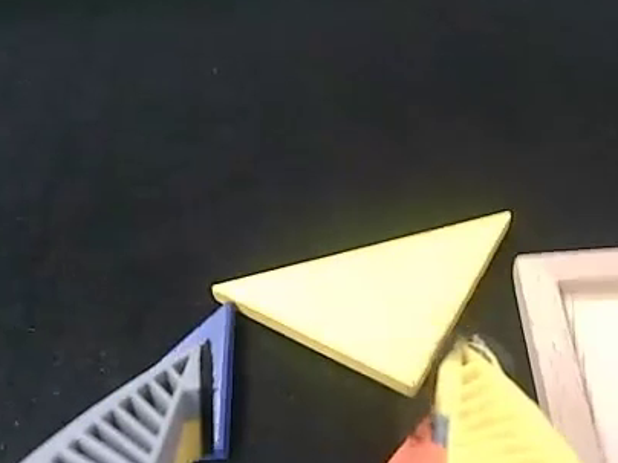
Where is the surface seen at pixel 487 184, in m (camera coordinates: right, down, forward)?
(0.057, -0.015, 0.232)

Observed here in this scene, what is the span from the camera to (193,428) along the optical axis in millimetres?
111

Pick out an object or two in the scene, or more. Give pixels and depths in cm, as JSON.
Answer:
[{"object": "yellow triangle", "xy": [383, 297], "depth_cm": 20.3}]

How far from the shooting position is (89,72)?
279 mm

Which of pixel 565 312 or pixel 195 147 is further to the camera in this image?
pixel 195 147

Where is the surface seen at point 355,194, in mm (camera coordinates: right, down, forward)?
(15, -12, 233)

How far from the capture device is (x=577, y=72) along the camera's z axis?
0.848 ft

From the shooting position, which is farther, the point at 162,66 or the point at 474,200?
the point at 162,66

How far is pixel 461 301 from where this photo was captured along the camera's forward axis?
0.201 metres

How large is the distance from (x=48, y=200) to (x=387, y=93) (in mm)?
129

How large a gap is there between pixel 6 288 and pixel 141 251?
4.5cm

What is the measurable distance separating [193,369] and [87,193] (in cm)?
14.5

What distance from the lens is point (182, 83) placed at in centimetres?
27.1

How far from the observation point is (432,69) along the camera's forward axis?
0.265 m

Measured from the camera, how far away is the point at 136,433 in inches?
3.88

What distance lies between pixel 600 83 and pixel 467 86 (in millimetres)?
44

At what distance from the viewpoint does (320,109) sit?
0.257 metres

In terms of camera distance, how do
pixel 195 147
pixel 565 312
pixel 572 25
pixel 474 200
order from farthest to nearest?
1. pixel 572 25
2. pixel 195 147
3. pixel 474 200
4. pixel 565 312
